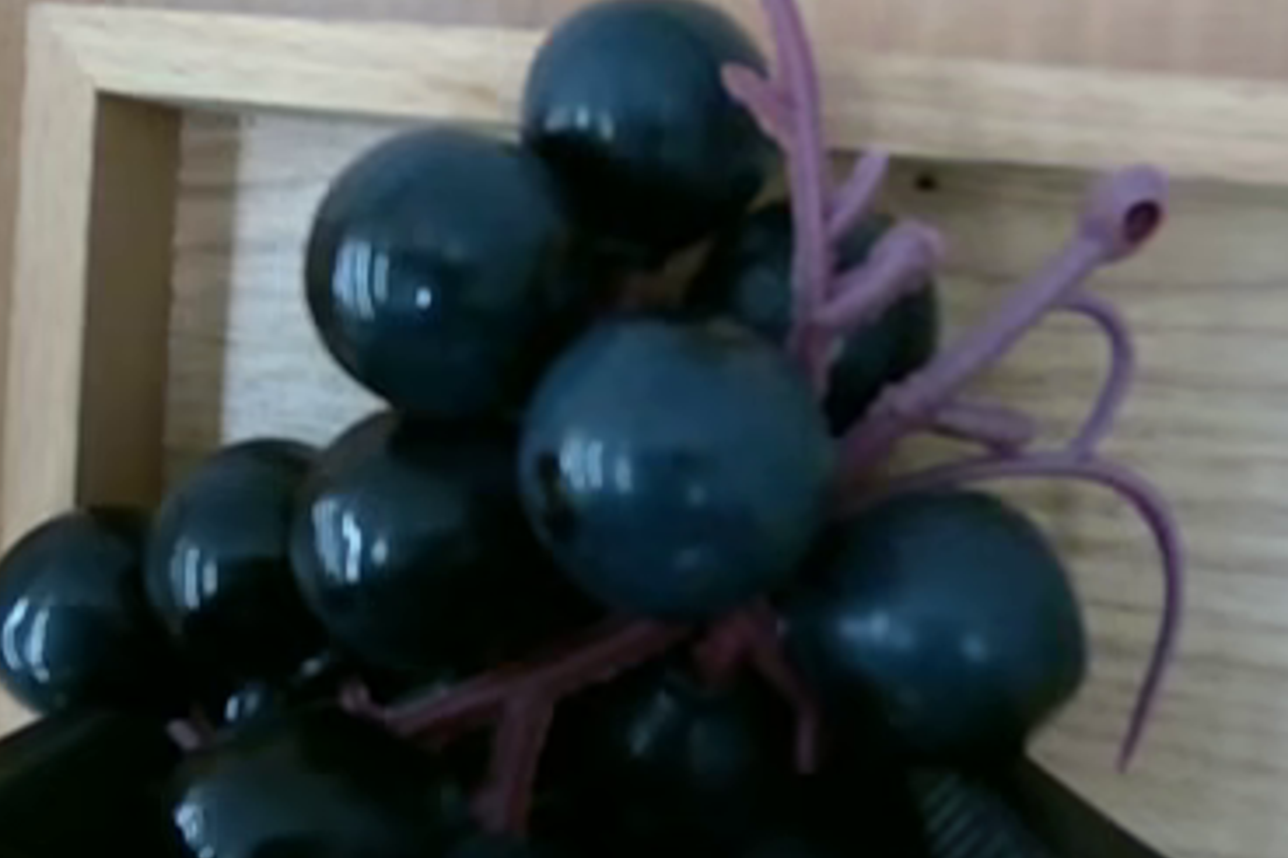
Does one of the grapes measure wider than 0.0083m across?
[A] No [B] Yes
[B]
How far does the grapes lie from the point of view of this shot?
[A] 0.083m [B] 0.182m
[A]
